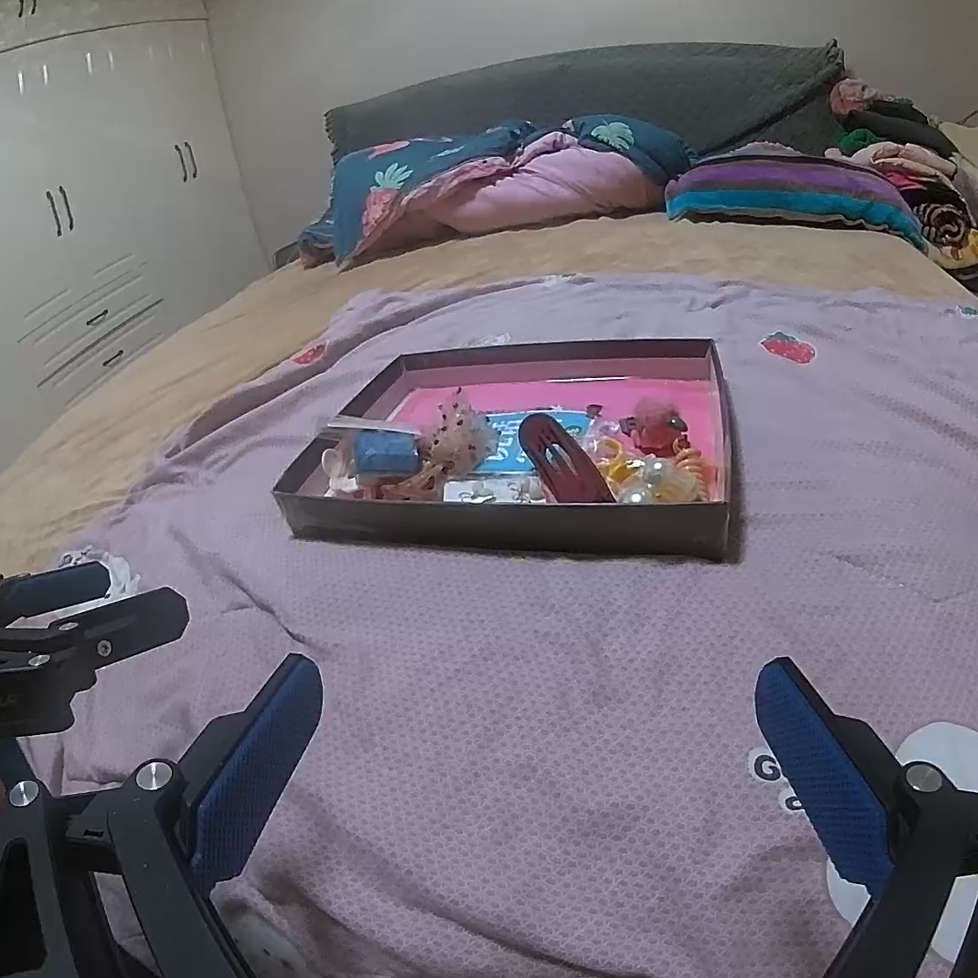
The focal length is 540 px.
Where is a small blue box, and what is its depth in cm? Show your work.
Pixel: (379, 453)
Edges: (353, 453), (417, 453)
Size in the image = 417 - 353 = 64 px
Actual size ≈ 4.3 cm
Distance = focal length * actual size / size in the image = 540 * 4.3 / 64 = 36.3 cm
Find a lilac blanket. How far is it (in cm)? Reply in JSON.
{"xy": [535, 837], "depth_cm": 18.3}
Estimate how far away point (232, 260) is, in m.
2.288
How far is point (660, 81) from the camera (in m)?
1.472
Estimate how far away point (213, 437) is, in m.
0.494
